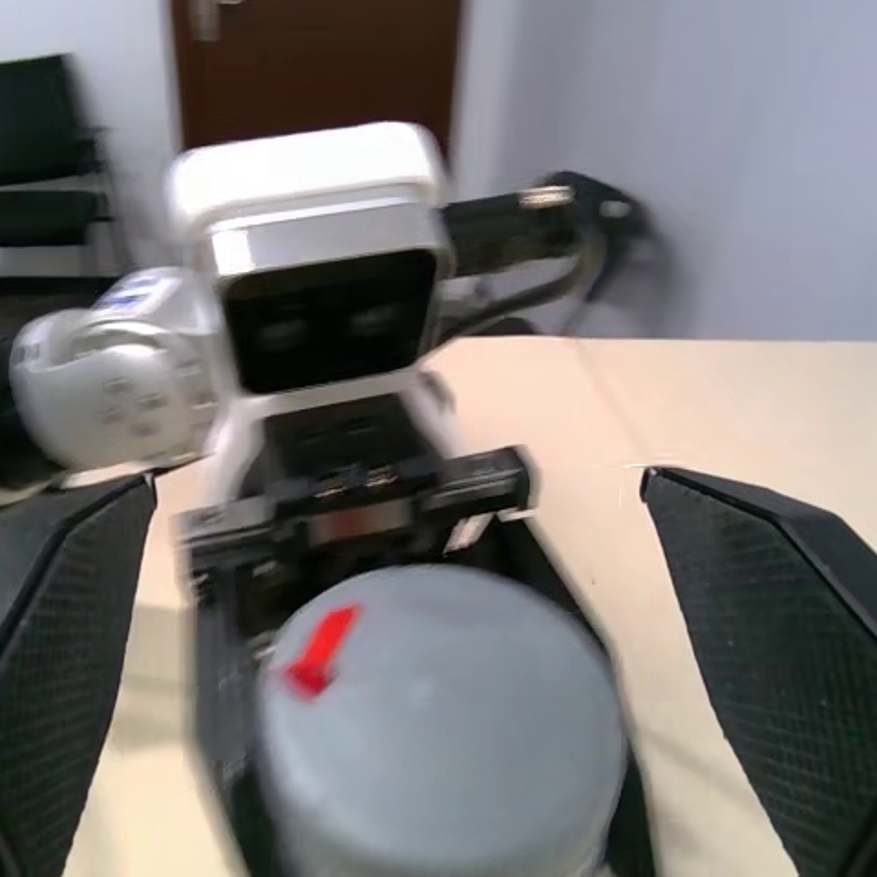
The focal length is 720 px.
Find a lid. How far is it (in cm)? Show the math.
Position in the image: (439, 729)
Opposite edges: (256, 720), (623, 720)
Span in the image = 623 − 256 = 367 px
Actual span ≈ 4.4 cm
Depth = focal length × actual span / span in the image = 720 × 4.4 / 367 = 8.6 cm
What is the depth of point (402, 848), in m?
0.071
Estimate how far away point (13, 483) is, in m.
0.258
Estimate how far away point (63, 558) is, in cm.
7.1
